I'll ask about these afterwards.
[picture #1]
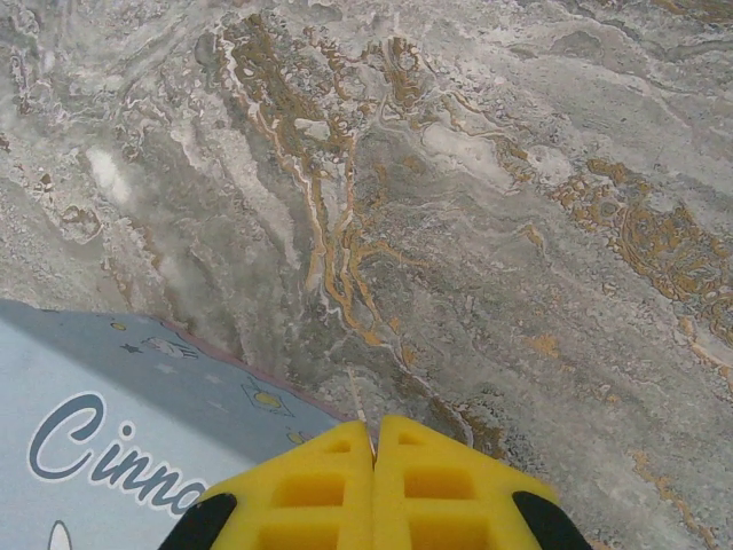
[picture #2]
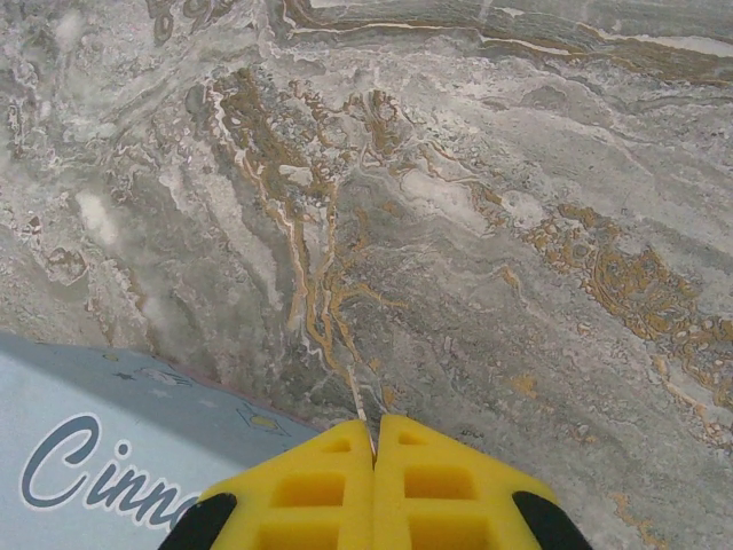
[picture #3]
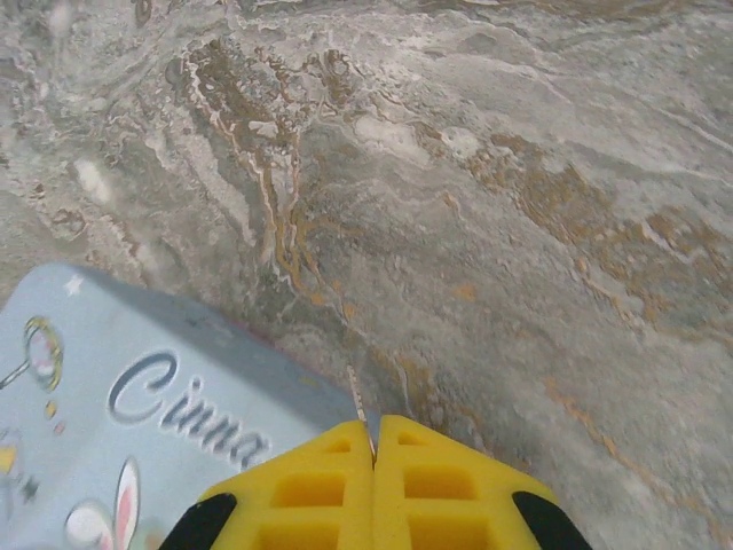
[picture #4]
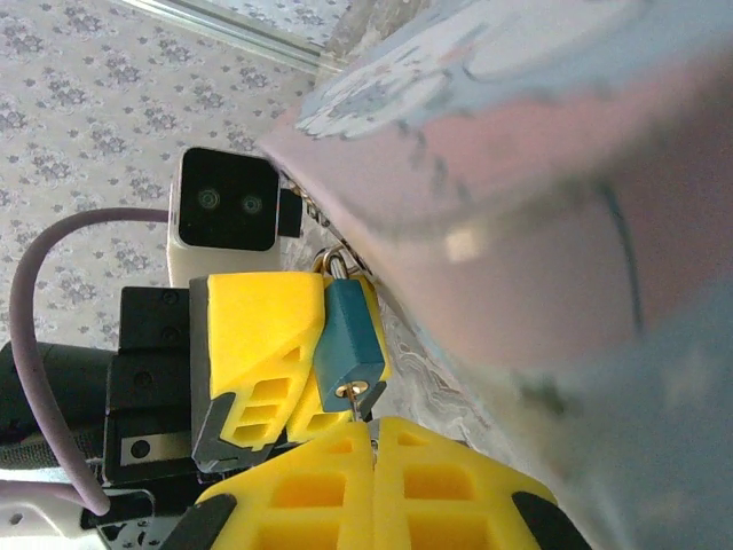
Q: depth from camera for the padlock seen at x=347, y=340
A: 10.5cm
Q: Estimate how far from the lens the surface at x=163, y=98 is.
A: 72.1cm
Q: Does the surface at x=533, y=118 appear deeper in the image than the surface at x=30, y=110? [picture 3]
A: no
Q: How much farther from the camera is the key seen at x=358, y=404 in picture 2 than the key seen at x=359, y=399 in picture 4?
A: 4.9cm
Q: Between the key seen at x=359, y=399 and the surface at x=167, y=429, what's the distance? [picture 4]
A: 8.6cm
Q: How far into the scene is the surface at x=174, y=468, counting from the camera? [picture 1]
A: 9.9cm
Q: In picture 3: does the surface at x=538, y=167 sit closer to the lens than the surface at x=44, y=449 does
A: no
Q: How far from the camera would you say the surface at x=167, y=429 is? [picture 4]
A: 16.1cm
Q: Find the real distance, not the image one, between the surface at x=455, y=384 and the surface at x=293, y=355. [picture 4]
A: 16.4cm
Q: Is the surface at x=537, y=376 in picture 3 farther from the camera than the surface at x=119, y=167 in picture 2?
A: no
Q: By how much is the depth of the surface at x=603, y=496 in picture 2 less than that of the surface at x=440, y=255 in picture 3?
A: 3.9cm
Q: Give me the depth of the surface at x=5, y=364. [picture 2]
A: 11.2cm
